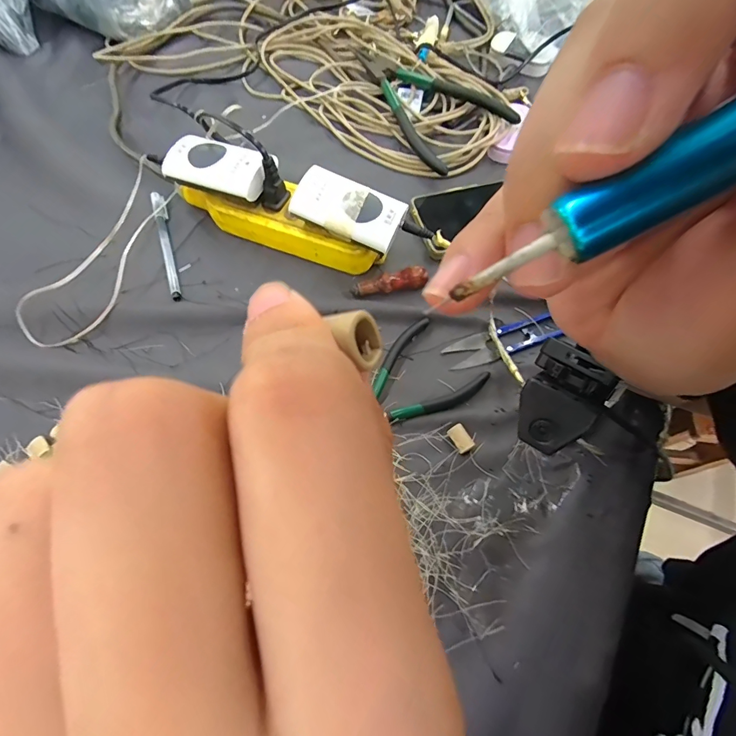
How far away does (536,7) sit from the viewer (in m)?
0.506

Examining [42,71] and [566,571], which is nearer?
[566,571]

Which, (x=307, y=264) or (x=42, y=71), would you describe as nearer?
(x=307, y=264)

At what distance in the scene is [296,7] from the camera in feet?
1.868

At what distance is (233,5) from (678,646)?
856 millimetres

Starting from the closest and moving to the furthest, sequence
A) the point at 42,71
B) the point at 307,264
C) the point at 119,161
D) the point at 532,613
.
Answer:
the point at 532,613 < the point at 307,264 < the point at 119,161 < the point at 42,71

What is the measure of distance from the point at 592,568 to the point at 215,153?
18.19 inches

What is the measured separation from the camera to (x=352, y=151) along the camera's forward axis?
0.460m

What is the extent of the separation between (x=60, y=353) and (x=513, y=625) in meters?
0.405

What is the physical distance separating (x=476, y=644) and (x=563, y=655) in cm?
5.5

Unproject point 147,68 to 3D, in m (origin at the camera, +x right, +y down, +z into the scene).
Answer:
(-0.280, -0.380, 0.520)

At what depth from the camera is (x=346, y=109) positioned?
48.0 centimetres

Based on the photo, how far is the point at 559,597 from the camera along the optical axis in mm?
269

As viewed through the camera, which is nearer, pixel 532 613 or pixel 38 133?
pixel 532 613

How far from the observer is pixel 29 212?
1.360 ft

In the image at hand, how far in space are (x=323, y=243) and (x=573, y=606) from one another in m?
0.333

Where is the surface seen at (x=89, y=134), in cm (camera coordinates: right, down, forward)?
(-30.7, -25.8, 45.2)

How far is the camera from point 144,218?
420 millimetres

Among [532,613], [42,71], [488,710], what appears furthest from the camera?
[42,71]

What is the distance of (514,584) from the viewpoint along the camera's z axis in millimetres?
271

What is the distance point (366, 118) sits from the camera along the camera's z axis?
477 millimetres

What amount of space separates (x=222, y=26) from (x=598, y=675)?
79.1 centimetres

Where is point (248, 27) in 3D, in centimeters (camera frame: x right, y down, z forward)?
(-15.9, -45.4, 54.6)
